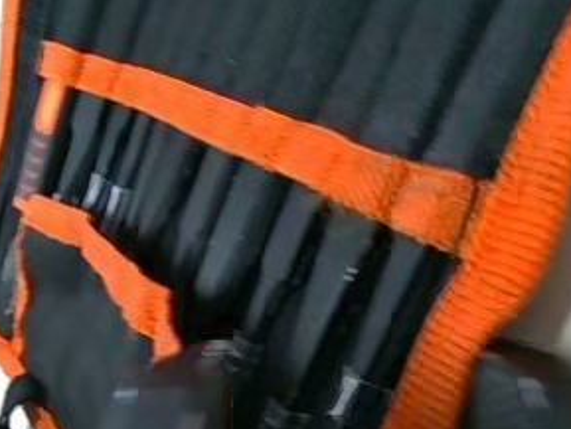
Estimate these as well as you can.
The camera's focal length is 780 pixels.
Could you estimate how far the spot at pixel (443,121) is from the camera? Give it in cm. -> 9.3 centimeters
What depth would a depth sensor at the camera report for the spot at pixel (388,305)? Give it in cm. -> 9.3 centimeters
For this image, determine the depth of the spot at pixel (182,277). Give it in cm. -> 13.6 centimeters
Work out how far the spot at pixel (433,299) is from the camera's viewpoint. Give it in cm. -> 9.0 centimeters
The spot at pixel (498,180) is how far from the camera? Give it in cm. -> 8.5 centimeters
Could you work out the distance between the spot at pixel (492,410) and the spot at pixel (498,180)? Give it in cm. -> 2.5 centimeters
